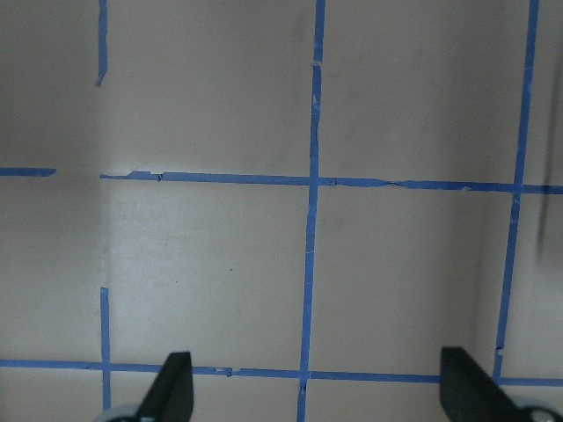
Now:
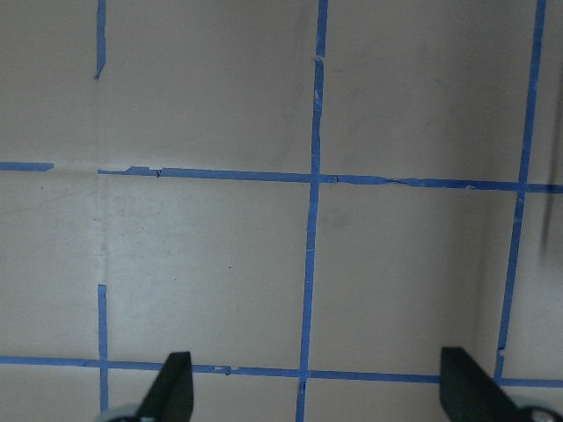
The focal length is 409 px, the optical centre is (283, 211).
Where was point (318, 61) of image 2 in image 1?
[315, 67]
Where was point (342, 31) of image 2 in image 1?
[339, 36]
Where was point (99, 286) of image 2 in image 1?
[102, 289]
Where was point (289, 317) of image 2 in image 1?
[290, 319]
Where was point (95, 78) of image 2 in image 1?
[97, 85]
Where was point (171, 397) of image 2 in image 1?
on the gripper
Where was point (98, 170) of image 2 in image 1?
[101, 175]
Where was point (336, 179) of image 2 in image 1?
[334, 182]
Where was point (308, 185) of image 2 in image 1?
[307, 187]
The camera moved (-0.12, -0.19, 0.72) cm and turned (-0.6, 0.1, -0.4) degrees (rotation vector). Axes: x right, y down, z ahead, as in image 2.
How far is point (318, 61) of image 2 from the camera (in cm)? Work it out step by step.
Same point in image 1: (315, 67)
Lens distortion: small
Without the rotation = (315, 67) rotated by (0.6, -0.1, 0.4) degrees = (315, 62)
Shift in x = 315 − 318 = -3 px, too small to triangulate
Depth ≈ 45.3 cm
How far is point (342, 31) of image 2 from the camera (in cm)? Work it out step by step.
Same point in image 1: (339, 36)
Lens distortion: small
Without the rotation = (339, 36) rotated by (0.6, -0.1, 0.4) degrees = (340, 31)
Shift in x = 340 − 342 = -2 px, too small to triangulate
Depth ≈ 44.8 cm
